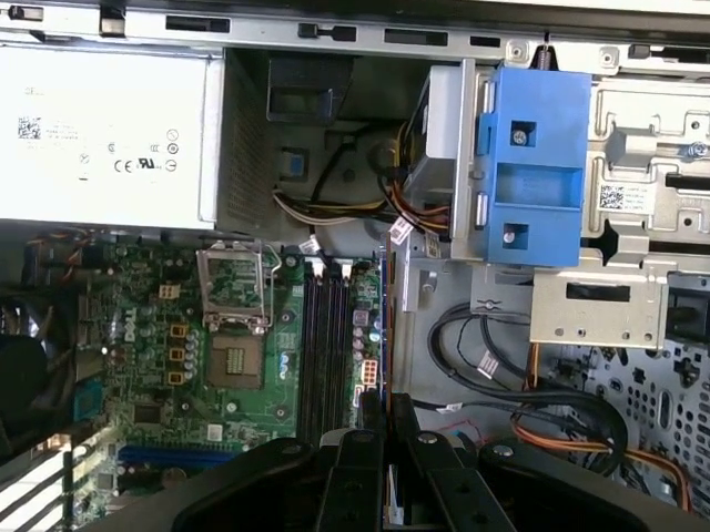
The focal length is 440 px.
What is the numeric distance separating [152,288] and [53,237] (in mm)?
80

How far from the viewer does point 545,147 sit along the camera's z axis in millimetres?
182

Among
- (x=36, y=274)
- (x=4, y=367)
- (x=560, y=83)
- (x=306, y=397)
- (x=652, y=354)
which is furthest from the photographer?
(x=306, y=397)

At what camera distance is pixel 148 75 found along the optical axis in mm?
194

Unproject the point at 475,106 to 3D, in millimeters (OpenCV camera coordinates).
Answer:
(52, -72, 191)

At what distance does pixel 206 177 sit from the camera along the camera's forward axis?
0.641 feet

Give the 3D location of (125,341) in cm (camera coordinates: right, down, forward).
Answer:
(-18.0, 5.5, 34.1)

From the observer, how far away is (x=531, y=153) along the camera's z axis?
0.182 metres

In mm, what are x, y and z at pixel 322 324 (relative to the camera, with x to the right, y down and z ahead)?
(-26, 40, 334)

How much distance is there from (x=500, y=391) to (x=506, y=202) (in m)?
0.196

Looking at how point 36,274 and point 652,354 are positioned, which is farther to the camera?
point 36,274

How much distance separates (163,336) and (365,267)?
0.545ft

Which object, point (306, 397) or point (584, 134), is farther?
point (306, 397)

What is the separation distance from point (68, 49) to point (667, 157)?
27.1 centimetres

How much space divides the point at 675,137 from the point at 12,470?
0.425 m

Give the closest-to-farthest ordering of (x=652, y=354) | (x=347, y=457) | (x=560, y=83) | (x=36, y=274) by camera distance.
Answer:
(x=347, y=457), (x=560, y=83), (x=652, y=354), (x=36, y=274)

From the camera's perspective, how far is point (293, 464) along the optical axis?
9.9 centimetres

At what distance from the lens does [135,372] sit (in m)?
0.342

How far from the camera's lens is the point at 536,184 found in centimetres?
18.9

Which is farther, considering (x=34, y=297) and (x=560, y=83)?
(x=34, y=297)

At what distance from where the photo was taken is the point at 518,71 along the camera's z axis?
18.1 centimetres

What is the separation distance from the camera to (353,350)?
13.18 inches

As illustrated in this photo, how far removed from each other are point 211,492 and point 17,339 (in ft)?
0.728
